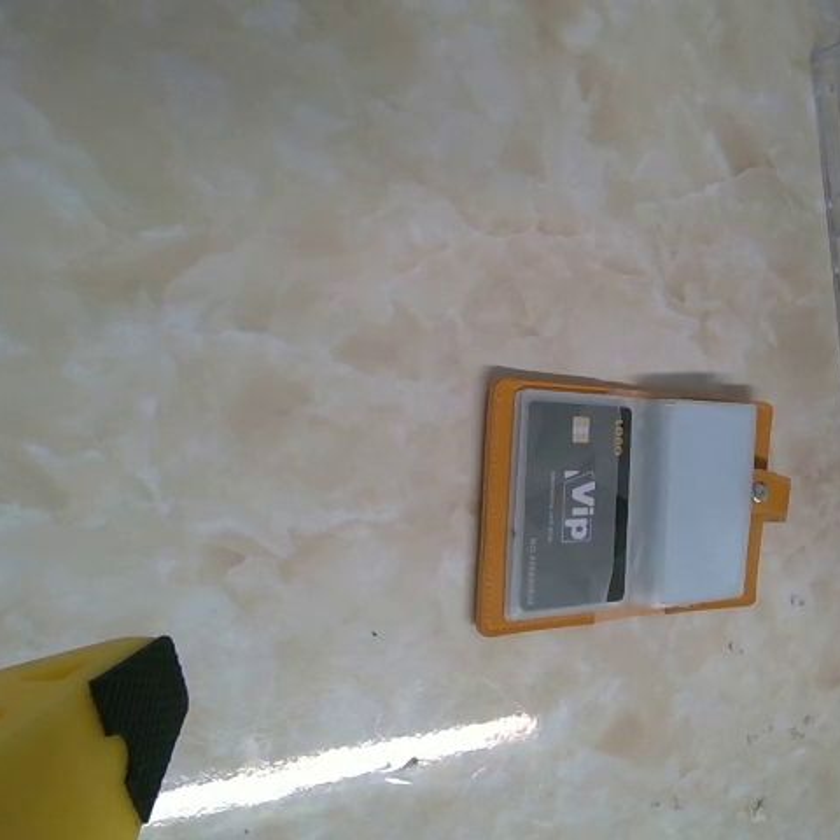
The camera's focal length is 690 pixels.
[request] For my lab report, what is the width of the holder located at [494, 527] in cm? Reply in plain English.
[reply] The true width of the holder located at [494, 527] is 10.3 cm.
